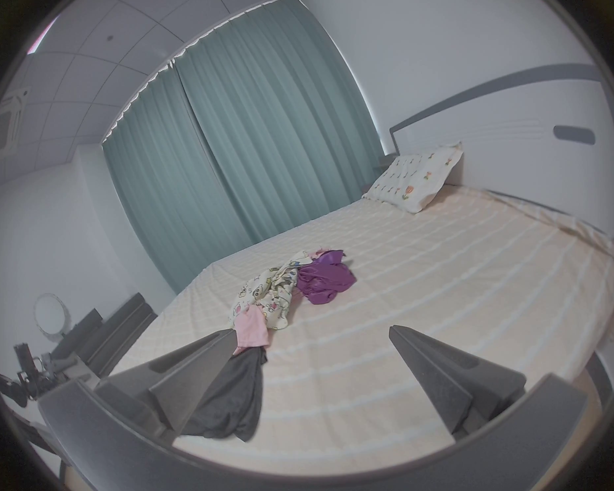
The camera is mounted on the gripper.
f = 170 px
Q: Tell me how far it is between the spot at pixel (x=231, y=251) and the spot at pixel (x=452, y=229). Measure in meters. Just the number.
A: 1.97
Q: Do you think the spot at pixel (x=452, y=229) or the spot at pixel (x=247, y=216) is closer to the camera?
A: spot at pixel (x=452, y=229)
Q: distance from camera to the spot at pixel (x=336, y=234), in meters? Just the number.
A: 0.90
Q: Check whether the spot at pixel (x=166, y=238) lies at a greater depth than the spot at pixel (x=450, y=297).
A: yes
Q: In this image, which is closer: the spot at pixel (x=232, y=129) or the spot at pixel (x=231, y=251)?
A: spot at pixel (x=232, y=129)
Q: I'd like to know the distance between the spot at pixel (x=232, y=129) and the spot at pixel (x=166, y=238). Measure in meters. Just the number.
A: 1.59
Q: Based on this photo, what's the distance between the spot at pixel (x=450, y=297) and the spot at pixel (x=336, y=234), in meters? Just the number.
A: 0.65
